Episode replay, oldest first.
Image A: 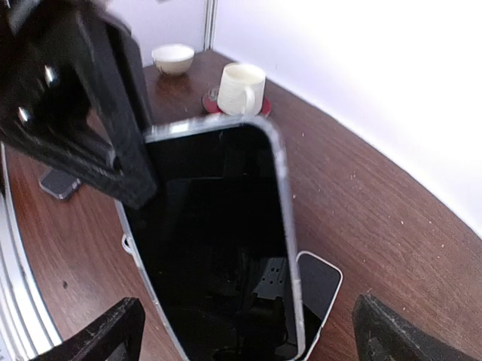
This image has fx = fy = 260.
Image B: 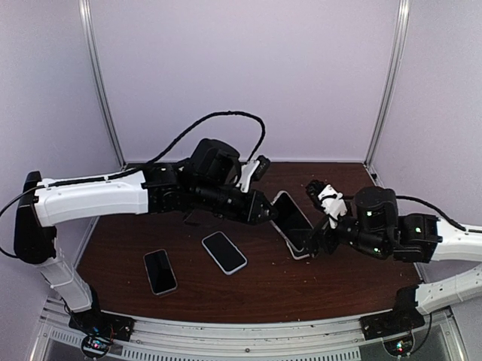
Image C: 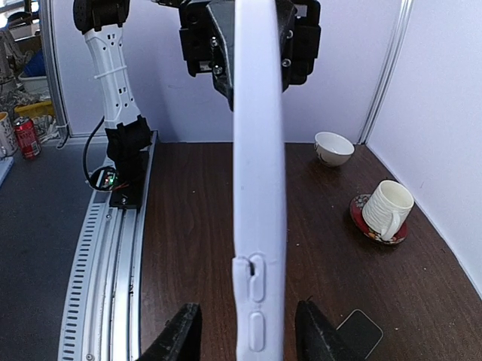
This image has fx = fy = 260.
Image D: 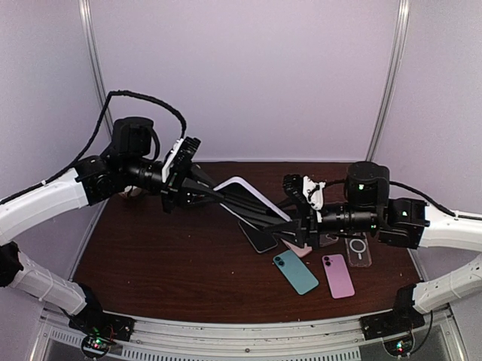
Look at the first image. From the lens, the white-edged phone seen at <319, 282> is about 32.1 centimeters away.
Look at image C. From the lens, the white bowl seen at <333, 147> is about 70.2 centimeters away.
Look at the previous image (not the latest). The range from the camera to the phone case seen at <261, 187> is 5.6 centimeters.
